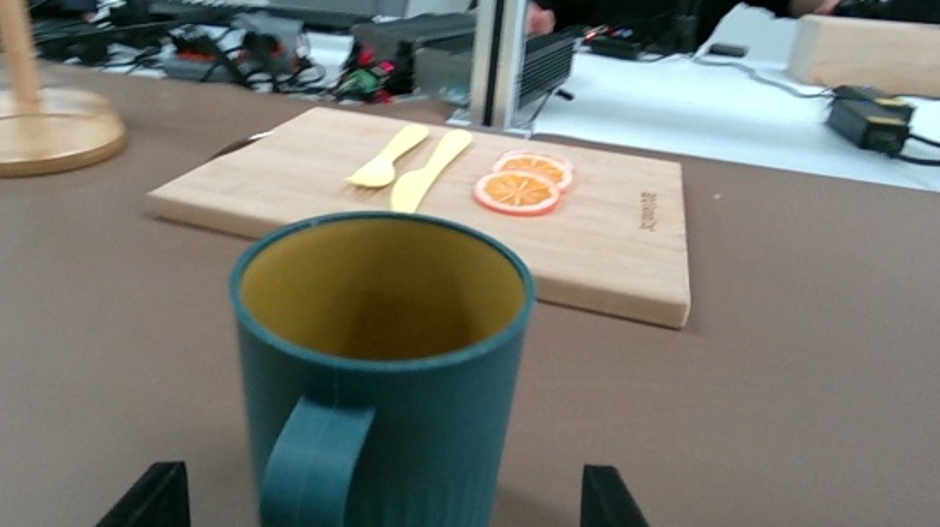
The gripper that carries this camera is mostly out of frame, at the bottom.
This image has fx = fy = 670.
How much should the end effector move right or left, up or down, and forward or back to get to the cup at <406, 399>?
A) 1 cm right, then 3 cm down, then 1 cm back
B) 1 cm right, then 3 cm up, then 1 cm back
B)
